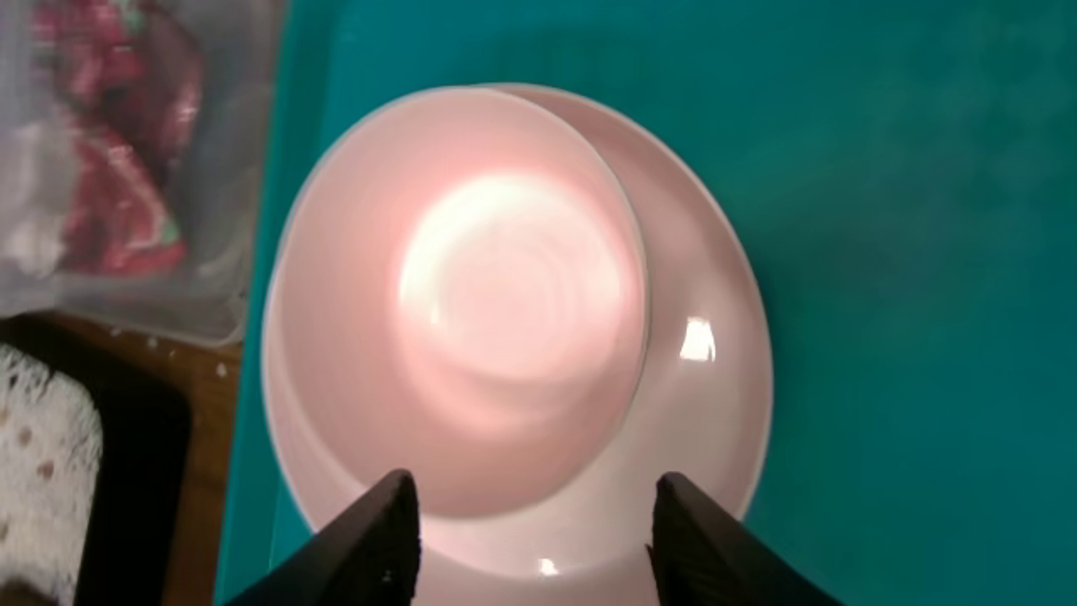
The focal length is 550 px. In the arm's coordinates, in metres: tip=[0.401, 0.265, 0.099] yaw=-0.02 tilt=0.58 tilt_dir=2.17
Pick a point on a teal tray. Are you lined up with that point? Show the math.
Teal tray: pixel (869, 118)
Going straight down, the gripper lands at: (631, 418)
Gap right in the picture ~ 0.070 m
Gap up in the picture ~ 0.091 m
Picture right, in the arm's axes = (cos(yaw), sin(yaw)) = (cos(-0.02), sin(-0.02)) = (1.000, -0.020)
Picture up, in the arm's axes = (-sin(yaw), cos(yaw)) = (0.020, 1.000)
Move = gap right * picture right + gap up * picture up = 0.070 * (1.000, -0.020) + 0.091 * (0.020, 1.000) = (0.072, 0.090) m
Target = tip + move = (0.401, 0.265) + (0.072, 0.090) = (0.473, 0.355) m
Length of the move = sqrt(0.072**2 + 0.090**2) = 0.115 m
Lined up (within 0.02 m)? 0.115 >= 0.02, so no
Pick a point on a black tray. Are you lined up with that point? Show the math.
Black tray: pixel (143, 409)
Going straight down, the gripper lands at: (631, 418)
Gap right in the picture ~ -0.229 m
Gap up in the picture ~ -0.013 m
Picture right, in the arm's axes = (cos(yaw), sin(yaw)) = (cos(-0.02), sin(-0.02)) = (1.000, -0.020)
Picture up, in the arm's axes = (-sin(yaw), cos(yaw)) = (0.020, 1.000)
Move = gap right * picture right + gap up * picture up = -0.229 * (1.000, -0.020) + (-0.013) * (0.020, 1.000) = (-0.229, -0.008) m
Target = tip + move = (0.401, 0.265) + (-0.229, -0.008) = (0.172, 0.257) m
Length of the move = sqrt((-0.229)**2 + (-0.008)**2) = 0.229 m
Lined up (within 0.02 m)? 0.229 >= 0.02, so no
